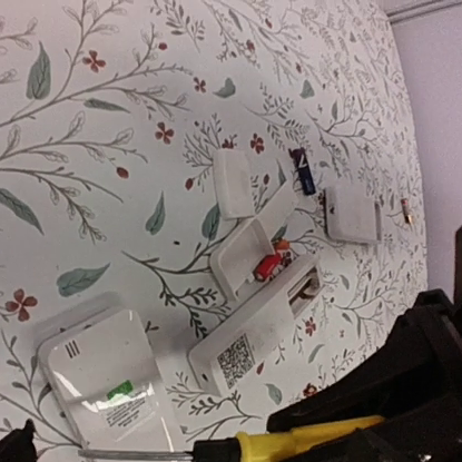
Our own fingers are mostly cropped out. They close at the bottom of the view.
Q1. In image space from the wrist cam, does the gripper go up or down toward the screwdriver?
A1. down

Q2. Is the screwdriver on the left or right of the gripper as seen in the photo?
A2. right

